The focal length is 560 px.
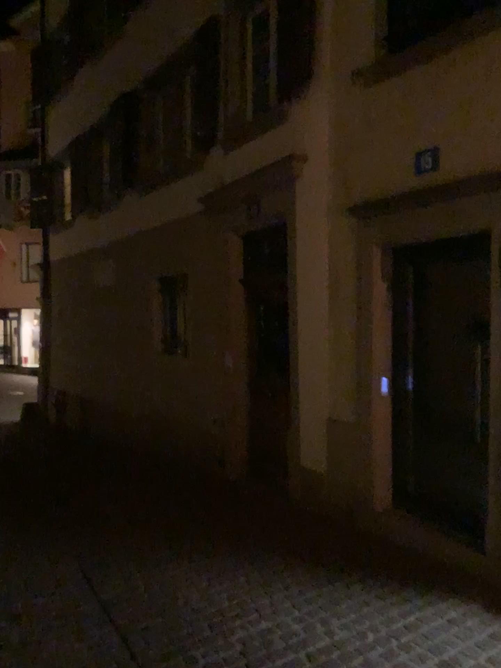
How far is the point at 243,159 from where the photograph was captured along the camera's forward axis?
484 cm

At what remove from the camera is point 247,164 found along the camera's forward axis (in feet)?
15.8

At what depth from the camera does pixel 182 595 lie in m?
3.39

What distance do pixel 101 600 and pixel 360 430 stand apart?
6.97 feet

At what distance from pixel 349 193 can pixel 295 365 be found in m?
1.49

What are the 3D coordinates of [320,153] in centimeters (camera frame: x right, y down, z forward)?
(58, -139, 452)

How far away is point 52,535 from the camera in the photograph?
450 cm

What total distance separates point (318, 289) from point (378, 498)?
1.69 m

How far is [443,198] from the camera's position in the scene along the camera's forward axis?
3555 mm

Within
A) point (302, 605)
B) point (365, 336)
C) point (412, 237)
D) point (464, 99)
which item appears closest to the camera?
point (302, 605)

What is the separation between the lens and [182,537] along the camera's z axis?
172 inches

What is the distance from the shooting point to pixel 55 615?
3.24 metres

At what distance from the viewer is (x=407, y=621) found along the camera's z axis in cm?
292

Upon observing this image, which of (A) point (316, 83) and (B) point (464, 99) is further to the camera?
(A) point (316, 83)

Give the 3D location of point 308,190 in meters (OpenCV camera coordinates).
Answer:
(0.48, -1.12, 4.62)

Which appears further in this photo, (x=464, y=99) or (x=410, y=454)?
(x=410, y=454)

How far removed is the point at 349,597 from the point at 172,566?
49.1 inches

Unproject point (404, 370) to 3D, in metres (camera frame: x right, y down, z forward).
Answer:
(1.11, 0.31, 4.03)

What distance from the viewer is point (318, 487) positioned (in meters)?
4.62

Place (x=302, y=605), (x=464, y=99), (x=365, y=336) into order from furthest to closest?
(x=365, y=336) > (x=464, y=99) > (x=302, y=605)

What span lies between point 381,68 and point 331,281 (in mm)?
1559

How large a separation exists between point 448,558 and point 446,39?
325 cm
